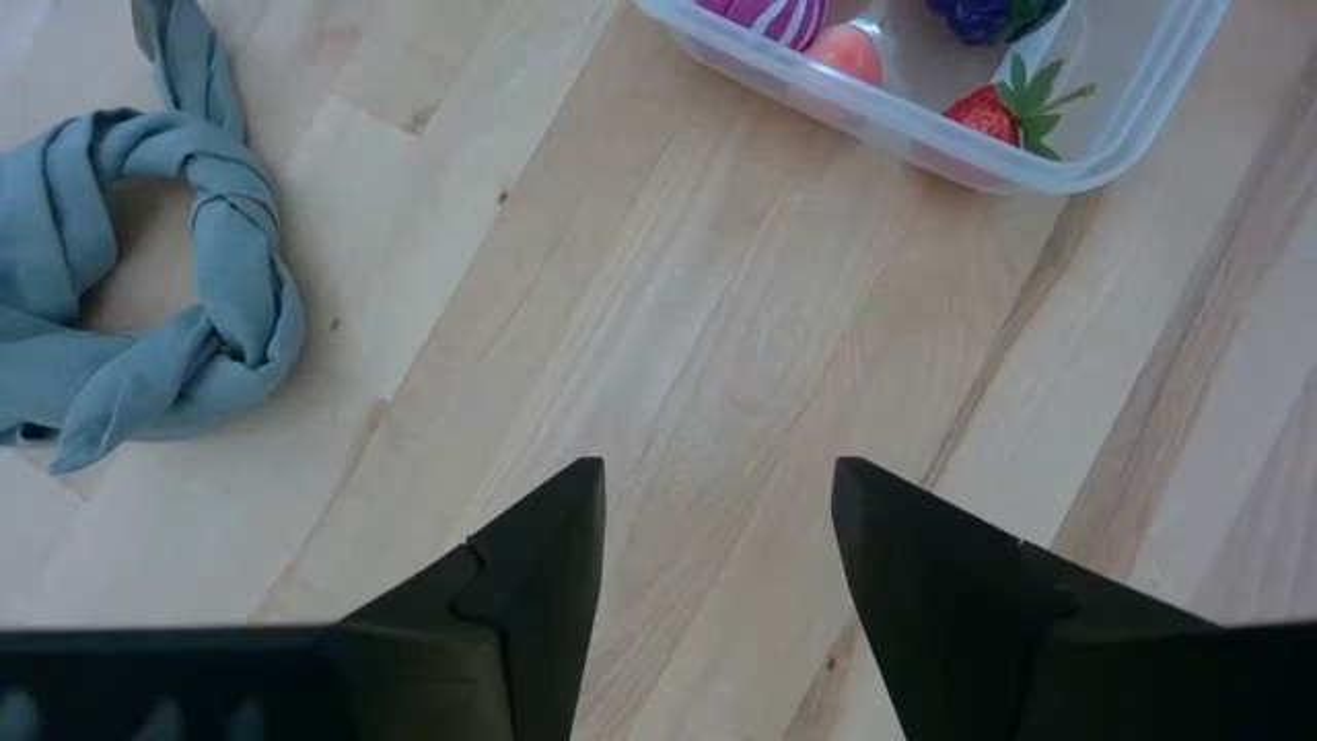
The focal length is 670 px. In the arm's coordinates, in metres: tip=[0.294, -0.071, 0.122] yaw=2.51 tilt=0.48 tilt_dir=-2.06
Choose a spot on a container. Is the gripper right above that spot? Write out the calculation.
Container: at (937, 93)
Going straight down, the gripper lands at: (722, 475)
Offset right in the picture ≈ 0.082 m
Offset up in the picture ≈ 0.139 m
Picture right, in the arm's axes = (cos(yaw), sin(yaw)) = (cos(2.51), sin(2.51)) = (-0.807, 0.590)
Picture up, in the arm's axes = (-sin(yaw), cos(yaw)) = (-0.590, -0.807)
Move = offset right × picture right + offset up × picture up = 0.082 × (-0.807, 0.590) + 0.139 × (-0.590, -0.807) = (-0.148, -0.064) m
New position = tip + move = (0.294, -0.071) + (-0.148, -0.064) = (0.146, -0.135) m
Distance to move = √((-0.148)² + (-0.064)²) = 0.161 m
Lined up (within 0.02 m)? 0.161 ≥ 0.02, so no
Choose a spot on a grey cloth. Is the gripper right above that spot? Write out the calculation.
Grey cloth: at (143, 309)
Going straight down, the gripper lands at: (722, 475)
Offset right in the picture ≈ -0.238 m
Offset up in the picture ≈ 0.068 m
Picture right, in the arm's axes = (cos(yaw), sin(yaw)) = (cos(2.51), sin(2.51)) = (-0.807, 0.590)
Picture up, in the arm's axes = (-sin(yaw), cos(yaw)) = (-0.590, -0.807)
Move = offset right × picture right + offset up × picture up = -0.238 × (-0.807, 0.590) + 0.068 × (-0.590, -0.807) = (0.152, -0.195) m
New position = tip + move = (0.294, -0.071) + (0.152, -0.195) = (0.446, -0.266) m
Distance to move = √(0.152² + (-0.195)²) = 0.247 m
Lined up (within 0.02 m)? 0.247 ≥ 0.02, so no
